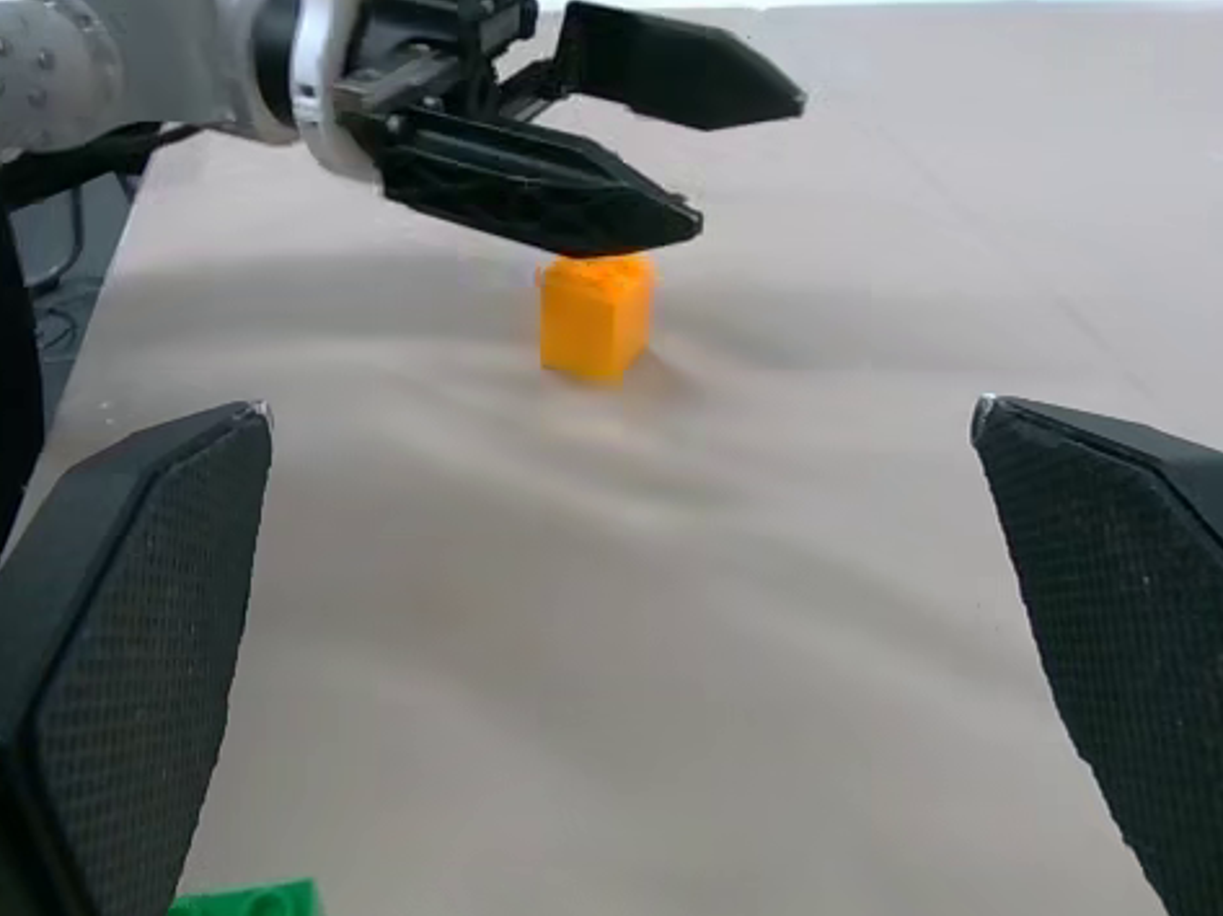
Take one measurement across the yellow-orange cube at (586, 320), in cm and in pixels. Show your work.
Real size ≈ 3.9 cm
Edge pixels: (537, 322), (649, 318)
Apparent size = √((649 - 537)² + (322 - 318)²) = 112 px
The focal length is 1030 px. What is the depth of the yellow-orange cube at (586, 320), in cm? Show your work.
Distance from the camera = focal length × real size / apparent size = 1030 × 3.9 / 112 = 35.9 cm
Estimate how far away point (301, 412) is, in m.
0.342
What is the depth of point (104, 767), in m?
0.064
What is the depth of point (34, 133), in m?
0.291
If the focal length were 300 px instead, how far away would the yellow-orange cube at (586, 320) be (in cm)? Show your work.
Distance from the camera = focal length × real size / apparent size = 300 × 3.9 / 112 = 10.4 cm
